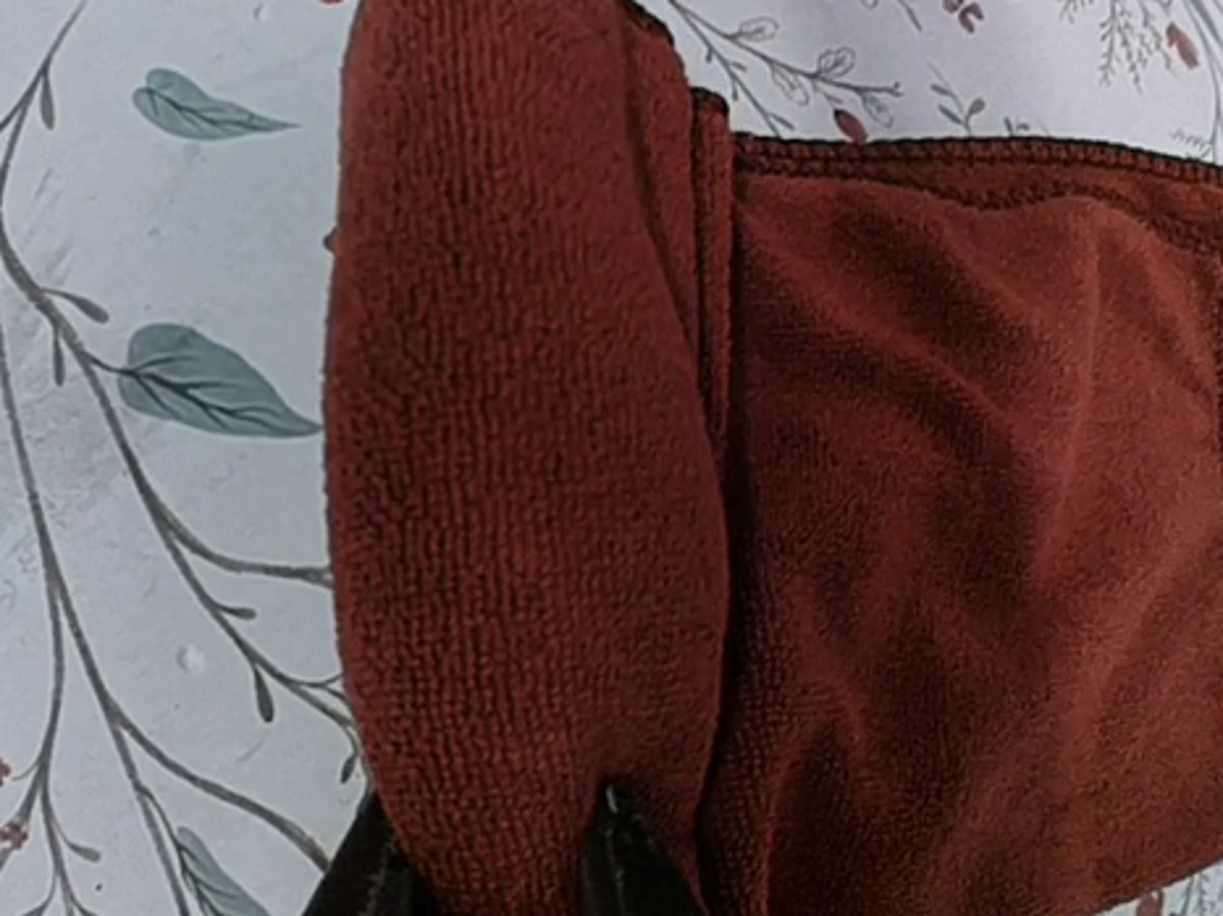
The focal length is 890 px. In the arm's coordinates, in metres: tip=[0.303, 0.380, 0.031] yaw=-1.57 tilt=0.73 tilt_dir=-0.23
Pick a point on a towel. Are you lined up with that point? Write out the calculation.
Towel: at (788, 489)
Where the gripper would land if it went straight down: (498, 815)
Offset right in the picture ≈ 0.049 m
Offset up in the picture ≈ 0.039 m
Picture right, in the arm's axes = (cos(yaw), sin(yaw)) = (cos(-1.57), sin(-1.57)) = (0.001, -1.000)
Picture up, in the arm's axes = (-sin(yaw), cos(yaw)) = (1.000, 0.001)
Move = offset right × picture right + offset up × picture up = 0.049 × (0.001, -1.000) + 0.039 × (1.000, 0.001) = (0.039, -0.049) m
Target = tip + move = (0.303, 0.380) + (0.039, -0.049) = (0.342, 0.331) m
Length of the move = √(0.039² + (-0.049)²) = 0.063 m
Lined up (within 0.02 m)? 0.063 ≥ 0.02, so no
